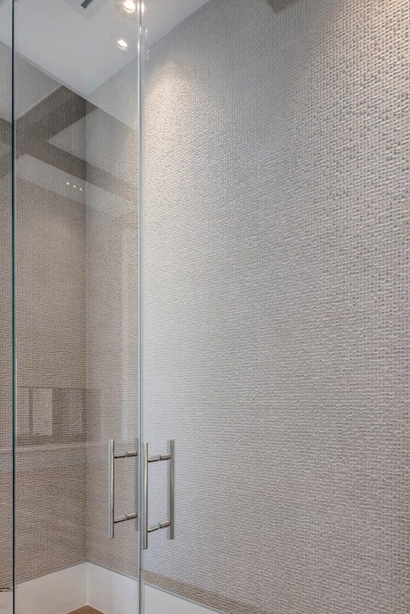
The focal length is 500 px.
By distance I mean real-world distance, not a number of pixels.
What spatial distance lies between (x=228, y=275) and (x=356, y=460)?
2.01ft

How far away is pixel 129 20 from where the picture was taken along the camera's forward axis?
5.30 feet

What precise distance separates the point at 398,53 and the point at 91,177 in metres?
0.97

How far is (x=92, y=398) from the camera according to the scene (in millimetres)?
1645

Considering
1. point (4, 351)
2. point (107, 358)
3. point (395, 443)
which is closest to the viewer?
point (395, 443)

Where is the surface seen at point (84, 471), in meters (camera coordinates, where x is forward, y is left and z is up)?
(1.65, 0.40, -0.55)

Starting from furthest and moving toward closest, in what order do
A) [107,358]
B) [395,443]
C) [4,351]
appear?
[4,351]
[107,358]
[395,443]

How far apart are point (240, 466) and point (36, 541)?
99cm

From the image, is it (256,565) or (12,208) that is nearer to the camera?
(256,565)

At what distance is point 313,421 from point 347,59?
0.98 m

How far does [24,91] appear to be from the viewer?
2.15 metres

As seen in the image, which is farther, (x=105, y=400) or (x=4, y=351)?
(x=4, y=351)

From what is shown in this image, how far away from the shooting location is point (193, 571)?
1364 mm

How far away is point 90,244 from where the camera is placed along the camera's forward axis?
169 centimetres

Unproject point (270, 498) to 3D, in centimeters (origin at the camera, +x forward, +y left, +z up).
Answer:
(135, -18, -53)

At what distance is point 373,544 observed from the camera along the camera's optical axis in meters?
1.28

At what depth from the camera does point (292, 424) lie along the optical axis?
1328 mm

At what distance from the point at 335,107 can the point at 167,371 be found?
2.82ft

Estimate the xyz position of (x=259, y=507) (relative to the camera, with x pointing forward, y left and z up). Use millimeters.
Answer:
(1348, -152, -556)

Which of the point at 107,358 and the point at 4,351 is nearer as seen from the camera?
the point at 107,358

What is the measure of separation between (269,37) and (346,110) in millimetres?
295

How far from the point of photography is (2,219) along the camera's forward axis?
2270mm

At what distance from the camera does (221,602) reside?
1330mm
